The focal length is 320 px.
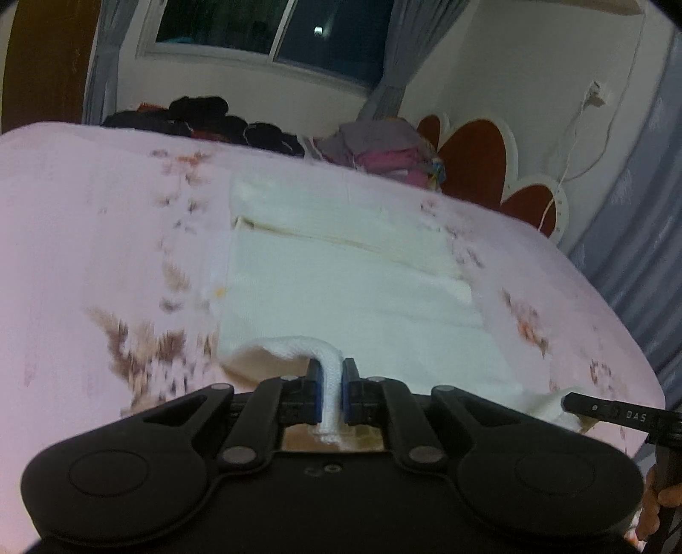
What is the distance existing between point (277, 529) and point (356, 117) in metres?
2.334

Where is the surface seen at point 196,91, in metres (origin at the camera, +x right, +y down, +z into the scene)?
(-0.883, -1.263, 1.601)

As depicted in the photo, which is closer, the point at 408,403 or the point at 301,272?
the point at 408,403

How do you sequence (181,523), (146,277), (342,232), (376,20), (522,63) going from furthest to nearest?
(376,20) → (522,63) → (342,232) → (146,277) → (181,523)

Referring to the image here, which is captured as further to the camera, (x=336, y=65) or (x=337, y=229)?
(x=336, y=65)

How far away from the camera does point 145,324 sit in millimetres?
251

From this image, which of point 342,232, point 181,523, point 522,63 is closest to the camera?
point 181,523

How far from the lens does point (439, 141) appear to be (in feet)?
6.073

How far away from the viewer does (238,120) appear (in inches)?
53.42

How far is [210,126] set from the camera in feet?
4.167

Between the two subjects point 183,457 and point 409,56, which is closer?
point 183,457

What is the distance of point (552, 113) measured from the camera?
1.123 m

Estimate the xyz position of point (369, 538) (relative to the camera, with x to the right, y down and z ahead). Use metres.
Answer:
(0.006, 0.040, 0.039)

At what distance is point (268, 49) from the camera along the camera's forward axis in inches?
62.83

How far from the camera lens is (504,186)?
1375 mm

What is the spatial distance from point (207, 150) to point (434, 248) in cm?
49.7

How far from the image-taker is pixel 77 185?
0.353m

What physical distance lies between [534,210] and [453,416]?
4.795 feet

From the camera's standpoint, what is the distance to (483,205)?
59.12 inches

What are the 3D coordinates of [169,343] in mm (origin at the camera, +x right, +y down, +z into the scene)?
(-144, 47, 248)

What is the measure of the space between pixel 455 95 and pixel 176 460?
2398 millimetres

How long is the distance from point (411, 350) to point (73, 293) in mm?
366

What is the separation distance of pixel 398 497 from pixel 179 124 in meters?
1.470
